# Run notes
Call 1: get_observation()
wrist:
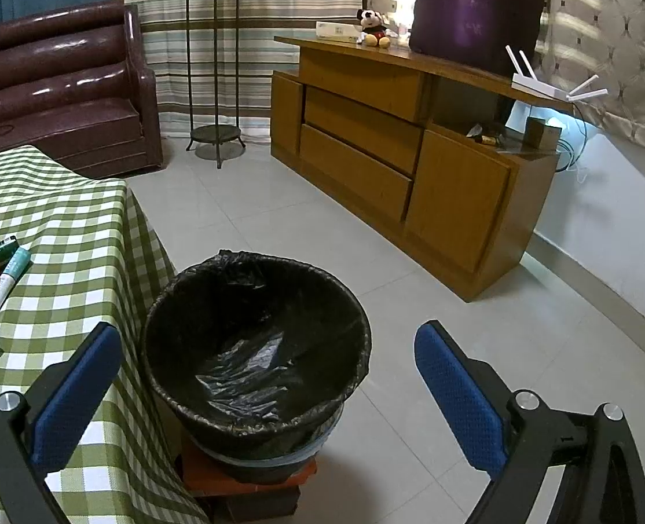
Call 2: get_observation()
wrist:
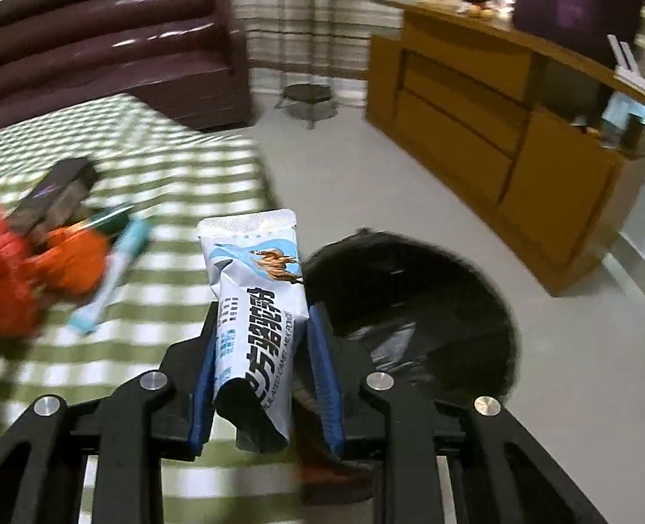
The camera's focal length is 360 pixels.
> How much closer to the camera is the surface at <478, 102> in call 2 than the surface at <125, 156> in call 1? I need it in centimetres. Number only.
46.8
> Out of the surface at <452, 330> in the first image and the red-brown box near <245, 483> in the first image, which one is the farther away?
surface at <452, 330> in the first image
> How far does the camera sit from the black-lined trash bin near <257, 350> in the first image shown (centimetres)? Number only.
39.3
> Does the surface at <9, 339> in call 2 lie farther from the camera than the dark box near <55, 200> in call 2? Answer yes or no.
no
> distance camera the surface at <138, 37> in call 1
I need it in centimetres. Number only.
153.6
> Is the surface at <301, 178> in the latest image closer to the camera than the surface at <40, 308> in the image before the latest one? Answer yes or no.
no
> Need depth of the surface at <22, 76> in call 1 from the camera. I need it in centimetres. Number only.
126.1
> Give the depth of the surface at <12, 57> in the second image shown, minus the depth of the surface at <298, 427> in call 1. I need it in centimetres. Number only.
94.9
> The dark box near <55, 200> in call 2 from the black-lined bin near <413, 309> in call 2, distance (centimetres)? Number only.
35.5
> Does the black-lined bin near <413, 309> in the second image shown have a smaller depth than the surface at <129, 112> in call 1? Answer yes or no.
yes
